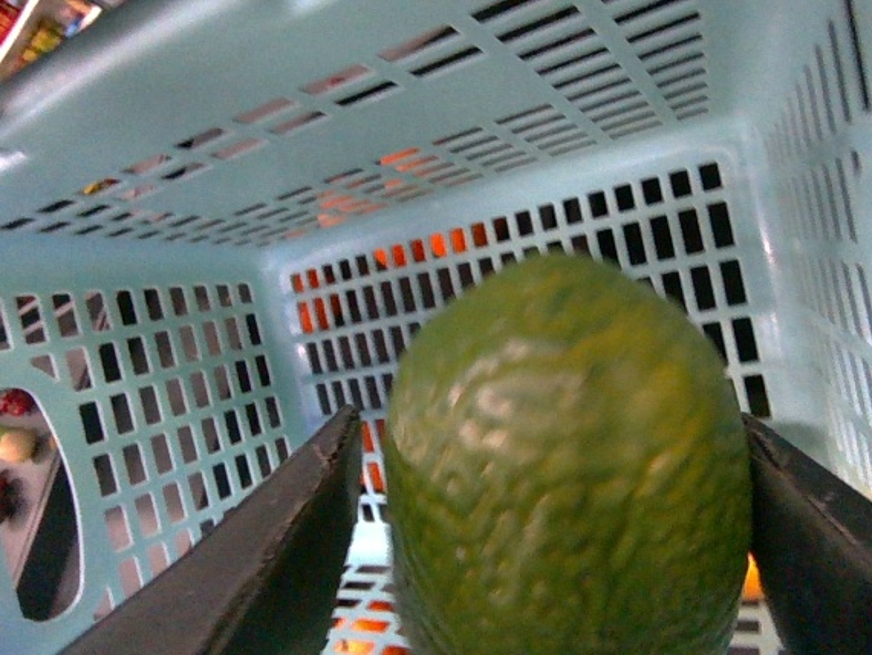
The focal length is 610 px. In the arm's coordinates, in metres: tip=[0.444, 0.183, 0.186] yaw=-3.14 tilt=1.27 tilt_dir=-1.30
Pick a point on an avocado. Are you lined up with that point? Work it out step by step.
Avocado: pixel (566, 443)
Going straight down, the gripper lands at: (538, 431)
Gap right in the picture ≈ 0.017 m
Gap up in the picture ≈ -0.014 m
Picture right, in the arm's axes = (cos(yaw), sin(yaw)) = (cos(-3.14), sin(-3.14)) = (-1.000, -0.002)
Picture up, in the arm's axes = (-sin(yaw), cos(yaw)) = (0.002, -1.000)
Move = gap right × picture right + gap up × picture up = 0.017 × (-1.000, -0.002) + (-0.014) × (0.002, -1.000) = (-0.017, 0.014) m
New position = tip + move = (0.444, 0.183) + (-0.017, 0.014) = (0.427, 0.197) m
Distance to move = √((-0.017)² + 0.014²) = 0.022 m
Lined up (within 0.02 m)? 0.022 ≥ 0.02, so no
